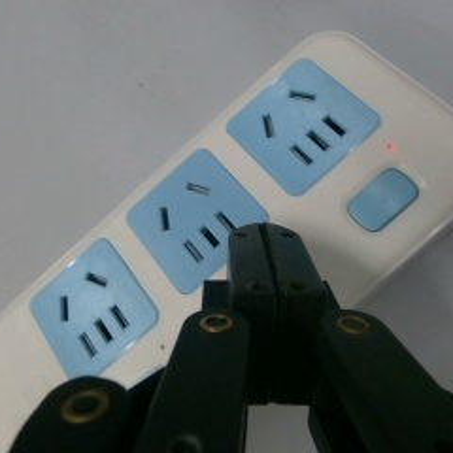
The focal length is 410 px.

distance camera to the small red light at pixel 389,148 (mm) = 112
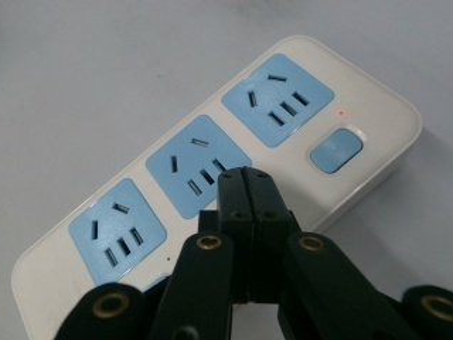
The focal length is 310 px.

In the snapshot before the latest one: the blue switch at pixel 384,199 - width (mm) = 11
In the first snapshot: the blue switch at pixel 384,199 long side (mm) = 18
